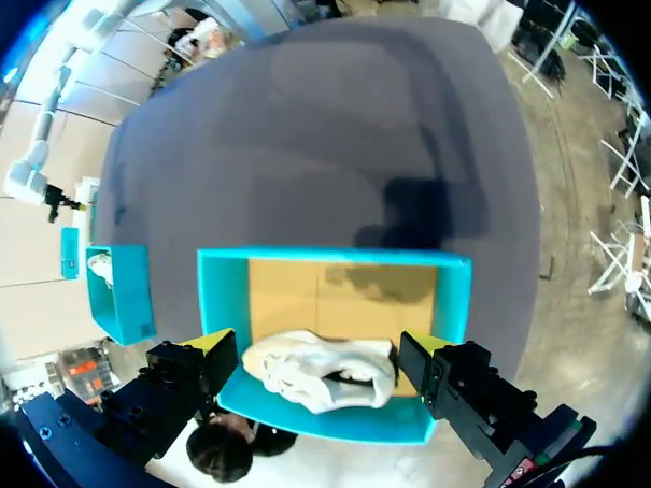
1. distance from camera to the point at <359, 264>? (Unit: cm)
~38.6cm
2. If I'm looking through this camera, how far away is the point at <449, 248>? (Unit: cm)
~35.1cm
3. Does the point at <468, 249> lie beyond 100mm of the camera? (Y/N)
Y
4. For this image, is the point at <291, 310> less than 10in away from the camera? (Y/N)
N
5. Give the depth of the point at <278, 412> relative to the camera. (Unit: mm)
~318mm
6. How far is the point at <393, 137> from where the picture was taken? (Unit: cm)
~37.3cm
